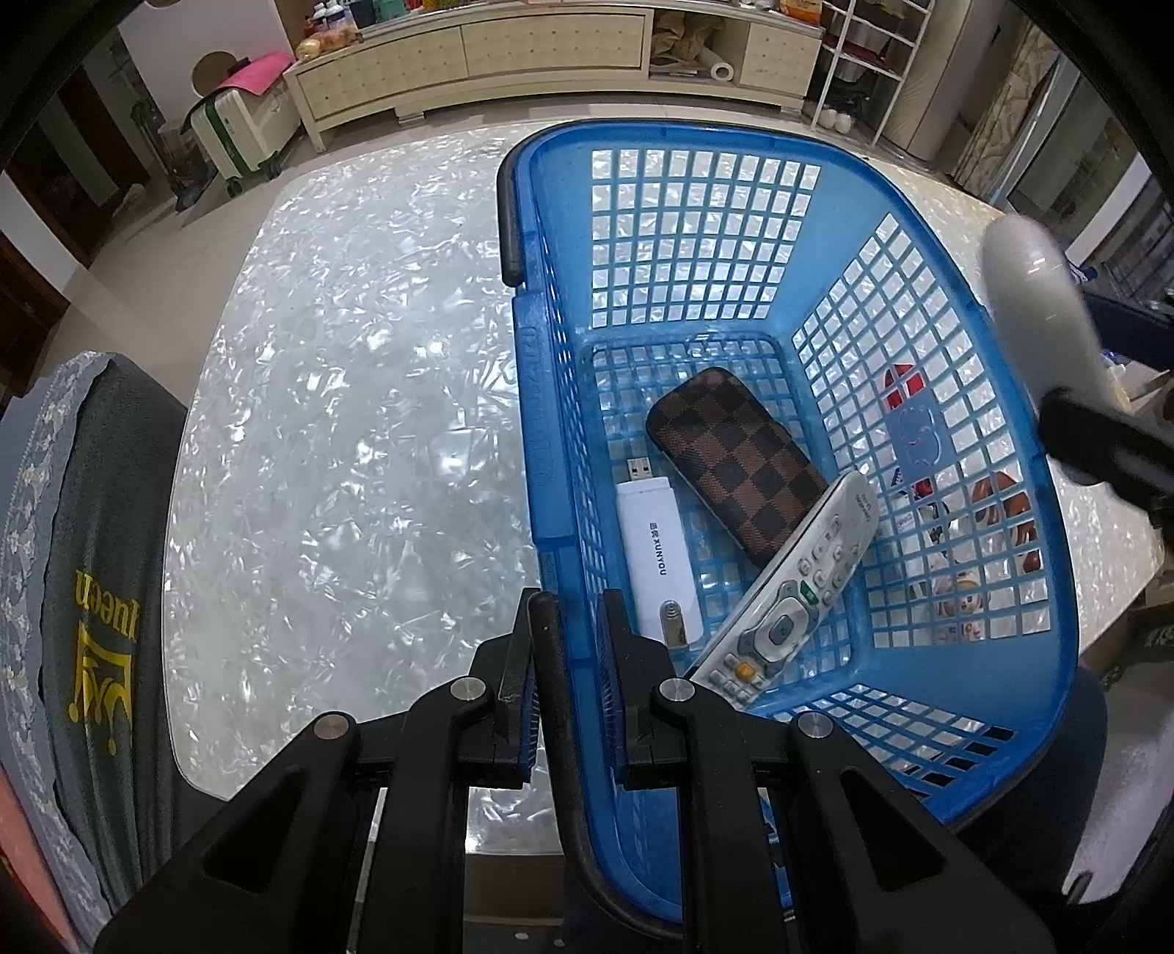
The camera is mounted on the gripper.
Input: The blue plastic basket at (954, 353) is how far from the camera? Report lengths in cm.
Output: Maybe 13.2 centimeters.
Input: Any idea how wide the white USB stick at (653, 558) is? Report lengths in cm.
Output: About 2.9 centimeters, judging by the image.
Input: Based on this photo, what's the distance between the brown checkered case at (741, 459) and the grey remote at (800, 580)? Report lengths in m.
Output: Straight line: 0.066 meters.
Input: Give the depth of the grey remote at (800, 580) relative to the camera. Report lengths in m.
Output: That's 0.178 meters.
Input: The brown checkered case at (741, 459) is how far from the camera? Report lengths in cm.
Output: Its depth is about 21.0 centimeters.
